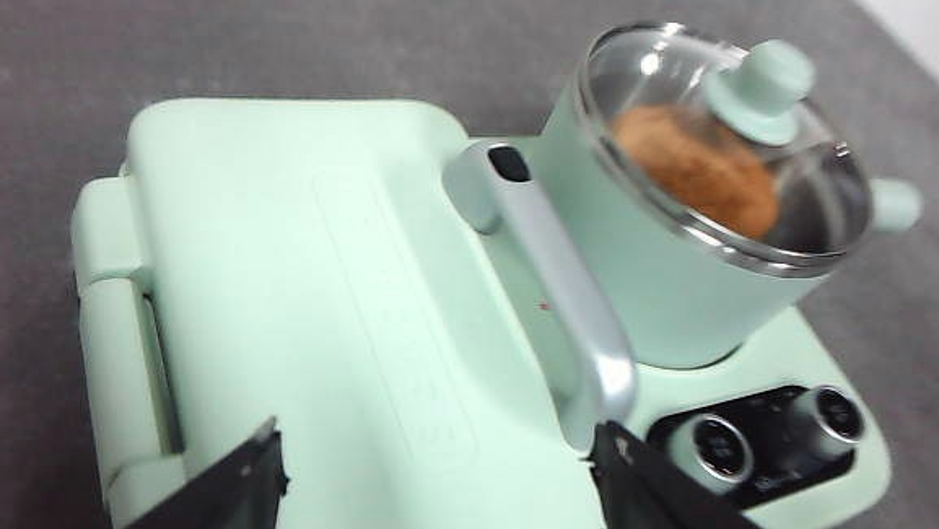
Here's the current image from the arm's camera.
Does the width of the mint-green knob exceed 0.081 metres? Answer in JSON. -> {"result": false}
